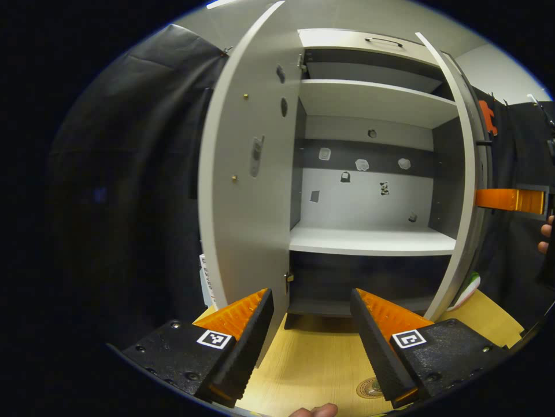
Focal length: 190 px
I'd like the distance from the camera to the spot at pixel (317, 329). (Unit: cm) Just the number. 42.5
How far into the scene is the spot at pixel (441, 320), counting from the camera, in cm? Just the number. 30.5
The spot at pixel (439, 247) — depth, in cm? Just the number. 30.2
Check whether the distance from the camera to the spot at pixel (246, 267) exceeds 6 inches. yes
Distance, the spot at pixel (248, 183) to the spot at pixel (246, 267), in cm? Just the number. 10.4
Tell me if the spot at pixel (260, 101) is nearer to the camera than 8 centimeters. no
